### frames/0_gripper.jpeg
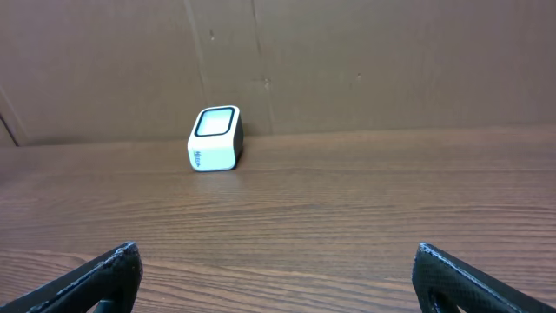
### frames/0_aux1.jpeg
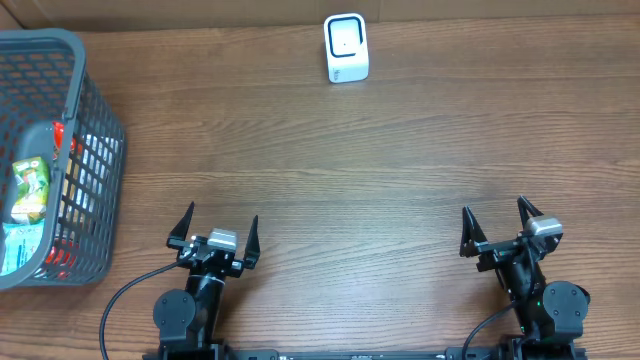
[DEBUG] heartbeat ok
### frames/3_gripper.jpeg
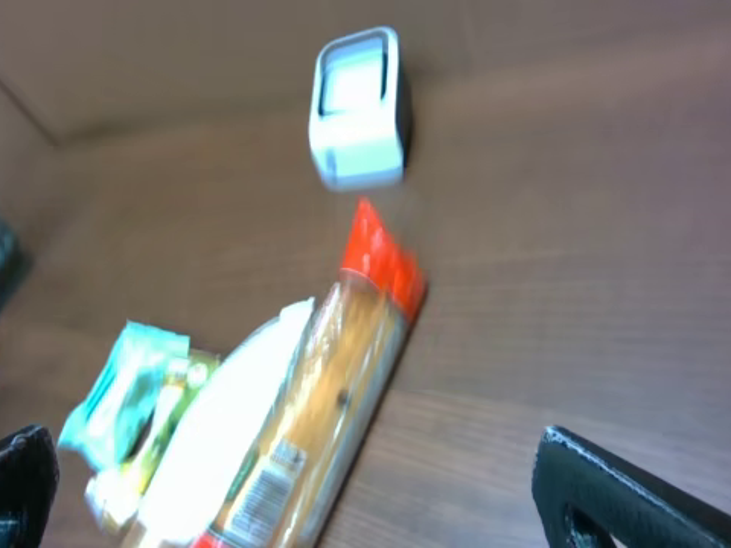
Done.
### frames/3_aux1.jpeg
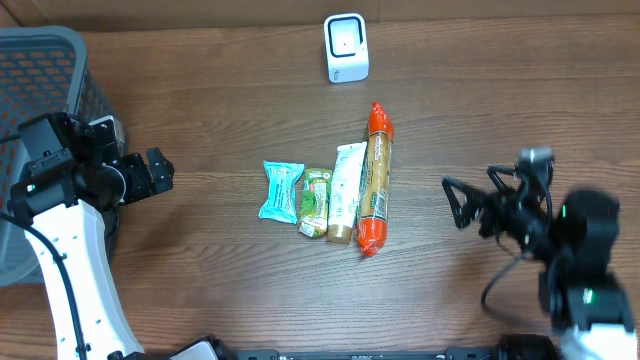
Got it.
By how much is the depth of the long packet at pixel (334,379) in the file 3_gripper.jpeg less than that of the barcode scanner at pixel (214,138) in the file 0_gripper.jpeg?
20 cm.
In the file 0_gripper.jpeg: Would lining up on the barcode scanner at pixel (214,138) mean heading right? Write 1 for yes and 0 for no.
0
